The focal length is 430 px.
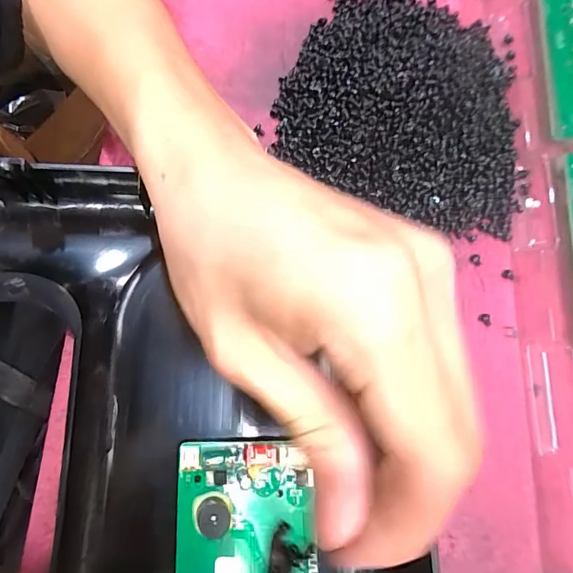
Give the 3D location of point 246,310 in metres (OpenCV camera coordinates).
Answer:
(-0.011, 0.006, 0.116)

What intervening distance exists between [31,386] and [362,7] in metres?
0.369

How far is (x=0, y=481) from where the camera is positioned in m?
0.339

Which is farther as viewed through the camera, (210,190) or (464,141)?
(464,141)

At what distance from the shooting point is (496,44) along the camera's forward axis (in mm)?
263

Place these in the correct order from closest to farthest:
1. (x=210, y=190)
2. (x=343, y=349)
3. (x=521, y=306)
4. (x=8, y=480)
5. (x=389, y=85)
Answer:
(x=343, y=349) < (x=210, y=190) < (x=389, y=85) < (x=521, y=306) < (x=8, y=480)

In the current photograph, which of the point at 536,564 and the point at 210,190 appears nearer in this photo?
the point at 210,190

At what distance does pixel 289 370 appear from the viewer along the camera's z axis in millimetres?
122

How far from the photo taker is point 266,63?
0.234 m

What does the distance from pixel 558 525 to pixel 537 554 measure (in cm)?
1.6

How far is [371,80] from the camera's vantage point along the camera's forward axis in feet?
0.733

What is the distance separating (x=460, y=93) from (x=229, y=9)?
13.9 centimetres

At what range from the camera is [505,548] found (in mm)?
228

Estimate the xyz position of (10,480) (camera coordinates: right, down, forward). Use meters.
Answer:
(-0.228, 0.158, 0.343)

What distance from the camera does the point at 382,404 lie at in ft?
0.327

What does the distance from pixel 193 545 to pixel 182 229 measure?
139 mm

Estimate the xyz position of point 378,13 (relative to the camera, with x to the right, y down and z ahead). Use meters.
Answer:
(0.052, -0.159, 0.242)

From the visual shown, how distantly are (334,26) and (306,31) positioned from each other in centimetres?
1.6

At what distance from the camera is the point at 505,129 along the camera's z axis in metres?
0.241

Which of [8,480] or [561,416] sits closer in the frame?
[561,416]

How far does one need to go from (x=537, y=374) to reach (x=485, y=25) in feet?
0.661

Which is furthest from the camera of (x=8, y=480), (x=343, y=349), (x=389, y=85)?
(x=8, y=480)

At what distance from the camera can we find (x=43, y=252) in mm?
195
